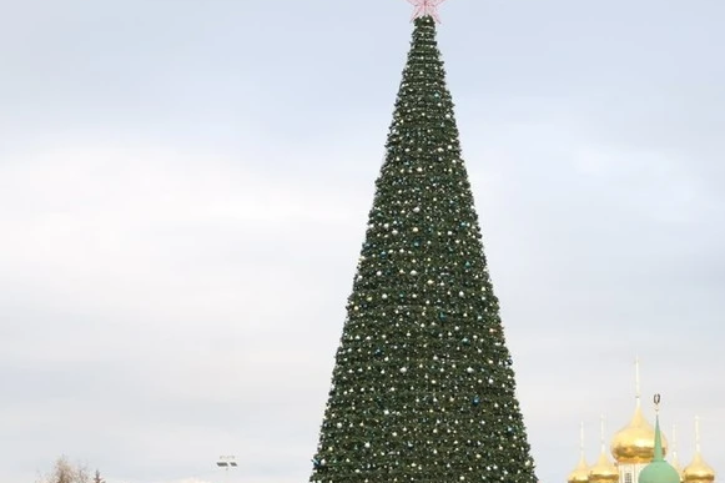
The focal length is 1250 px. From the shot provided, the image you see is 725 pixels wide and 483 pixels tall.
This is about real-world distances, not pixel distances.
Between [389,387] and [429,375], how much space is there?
57.8 inches

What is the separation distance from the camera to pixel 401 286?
1764 inches

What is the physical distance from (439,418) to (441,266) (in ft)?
18.5

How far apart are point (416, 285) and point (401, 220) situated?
102 inches

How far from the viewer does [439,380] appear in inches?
1721

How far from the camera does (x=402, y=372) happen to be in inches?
1722

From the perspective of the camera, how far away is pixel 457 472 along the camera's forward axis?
141 ft

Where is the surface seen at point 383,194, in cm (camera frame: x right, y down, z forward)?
(80, -176, 4649)

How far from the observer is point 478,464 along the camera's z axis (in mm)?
43117

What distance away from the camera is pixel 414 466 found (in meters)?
42.6

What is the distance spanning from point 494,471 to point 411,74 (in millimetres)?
15723

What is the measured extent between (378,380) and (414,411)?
1.71 meters

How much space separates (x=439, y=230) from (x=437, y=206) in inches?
37.1

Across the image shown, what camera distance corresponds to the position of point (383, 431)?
142ft

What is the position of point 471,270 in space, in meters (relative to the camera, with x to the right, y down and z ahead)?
(3.99, 1.05, 45.59)

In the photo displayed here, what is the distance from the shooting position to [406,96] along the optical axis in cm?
4811

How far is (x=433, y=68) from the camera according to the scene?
48786mm

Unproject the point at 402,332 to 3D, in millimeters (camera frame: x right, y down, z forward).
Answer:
(1421, 3232, 44134)
